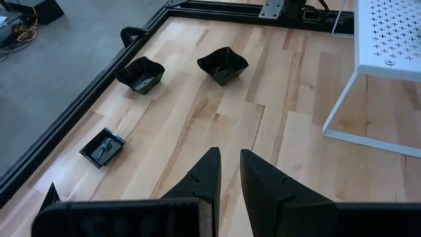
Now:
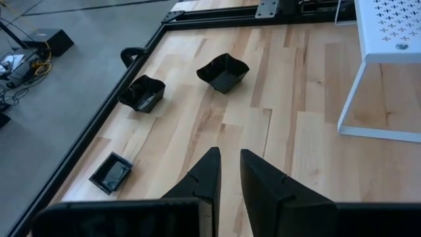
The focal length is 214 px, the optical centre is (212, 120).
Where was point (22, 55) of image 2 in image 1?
[4, 17]
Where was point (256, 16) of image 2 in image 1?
[260, 15]
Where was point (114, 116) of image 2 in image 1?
[109, 92]
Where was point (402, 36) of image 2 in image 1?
[391, 54]
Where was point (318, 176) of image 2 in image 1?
[300, 171]
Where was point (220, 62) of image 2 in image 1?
[221, 54]
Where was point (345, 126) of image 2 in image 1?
[329, 129]
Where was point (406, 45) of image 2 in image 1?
[394, 62]
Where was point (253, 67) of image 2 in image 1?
[252, 64]
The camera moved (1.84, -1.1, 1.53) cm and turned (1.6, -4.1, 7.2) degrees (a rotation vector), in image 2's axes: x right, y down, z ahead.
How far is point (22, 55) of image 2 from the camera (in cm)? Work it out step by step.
Match in image 1: (4, 17)
Lens distortion: small
With the camera's turn undone = (4, 17) rotated by (-1.6, 4.1, -7.2) degrees = (24, 54)
Shift in x = 24 − 22 = 2 px, too small to triangulate
Depth by eye ≈ 260.9 cm
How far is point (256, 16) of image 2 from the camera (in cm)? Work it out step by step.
Match in image 1: (260, 15)
Lens distortion: small
With the camera's turn undone = (260, 15) rotated by (-1.6, 4.1, -7.2) degrees = (262, 15)
Shift in x = 262 − 256 = 6 px, too small to triangulate
Depth by eye ≈ 55.8 cm
